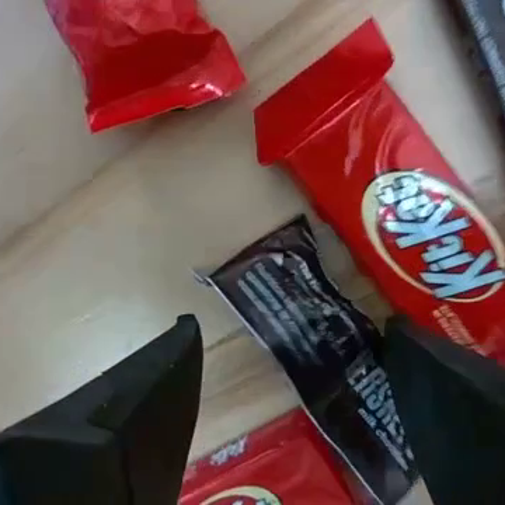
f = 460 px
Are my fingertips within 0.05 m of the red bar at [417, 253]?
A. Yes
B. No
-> A
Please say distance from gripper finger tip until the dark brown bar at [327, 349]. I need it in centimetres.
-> 0.9 cm.
